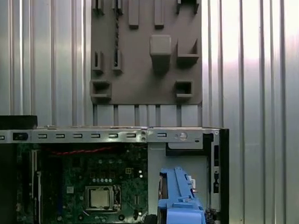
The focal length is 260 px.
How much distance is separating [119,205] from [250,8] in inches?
17.49

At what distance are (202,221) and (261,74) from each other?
42.9 cm

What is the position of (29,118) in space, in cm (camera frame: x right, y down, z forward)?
(-16.4, 0.9, 36.1)

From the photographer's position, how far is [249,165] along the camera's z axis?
0.47m

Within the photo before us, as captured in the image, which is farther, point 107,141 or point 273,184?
point 273,184

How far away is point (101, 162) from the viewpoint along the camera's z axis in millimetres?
468

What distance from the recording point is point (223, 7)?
493mm

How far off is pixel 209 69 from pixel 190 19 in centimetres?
9.8

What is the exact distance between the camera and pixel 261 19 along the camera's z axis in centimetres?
48.7

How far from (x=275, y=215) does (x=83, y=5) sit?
21.40 inches

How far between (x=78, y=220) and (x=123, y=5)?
405 millimetres

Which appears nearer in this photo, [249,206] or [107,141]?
[107,141]

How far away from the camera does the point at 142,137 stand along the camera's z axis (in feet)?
1.05

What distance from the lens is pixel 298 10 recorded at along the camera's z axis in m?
0.48

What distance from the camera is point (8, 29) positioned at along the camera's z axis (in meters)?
0.51

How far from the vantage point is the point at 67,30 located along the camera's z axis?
506 mm

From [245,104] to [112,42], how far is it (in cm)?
27.6

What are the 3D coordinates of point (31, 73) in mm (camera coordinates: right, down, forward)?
(-224, -72, 505)

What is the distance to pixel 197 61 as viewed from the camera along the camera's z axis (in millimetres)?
485

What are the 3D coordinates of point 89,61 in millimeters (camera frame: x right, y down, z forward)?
(-113, -95, 500)
